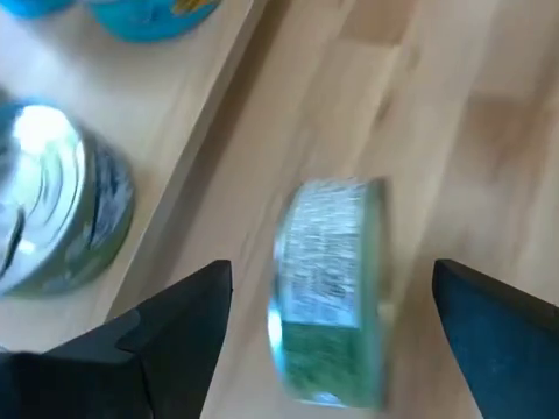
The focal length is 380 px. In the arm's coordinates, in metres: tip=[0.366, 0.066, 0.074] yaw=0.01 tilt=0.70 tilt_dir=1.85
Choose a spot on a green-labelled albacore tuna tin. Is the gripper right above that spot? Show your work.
Green-labelled albacore tuna tin: pixel (29, 186)
Going straight down, the gripper lands at: (337, 278)
Error right in the image ≈ -0.123 m
Error up in the image ≈ 0.041 m
Image right, in the arm's axes = (cos(yaw), sin(yaw)) = (cos(0.01), sin(0.01)) = (1.000, 0.010)
Image up, in the arm's axes = (-sin(yaw), cos(yaw)) = (-0.010, 1.000)
Move = error right * image right + error up * image up = -0.123 * (1.000, 0.010) + 0.041 * (-0.010, 1.000) = (-0.123, 0.040) m
Target = tip + move = (0.366, 0.066) + (-0.123, 0.040) = (0.243, 0.106) m
Length of the move = sqrt((-0.123)^2 + 0.040^2) = 0.129 m
Lined up (within 0.02 m)? 0.129 >= 0.02, so no
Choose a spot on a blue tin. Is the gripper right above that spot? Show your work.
Blue tin: pixel (143, 21)
Going straight down, the gripper lands at: (337, 278)
Error right in the image ≈ -0.093 m
Error up in the image ≈ 0.131 m
Image right, in the arm's axes = (cos(yaw), sin(yaw)) = (cos(0.01), sin(0.01)) = (1.000, 0.010)
Image up, in the arm's axes = (-sin(yaw), cos(yaw)) = (-0.010, 1.000)
Move = error right * image right + error up * image up = -0.093 * (1.000, 0.010) + 0.131 * (-0.010, 1.000) = (-0.094, 0.130) m
Target = tip + move = (0.366, 0.066) + (-0.094, 0.130) = (0.272, 0.196) m
Length of the move = sqrt((-0.094)^2 + 0.130^2) = 0.160 m
Lined up (within 0.02 m)? 0.160 >= 0.02, so no
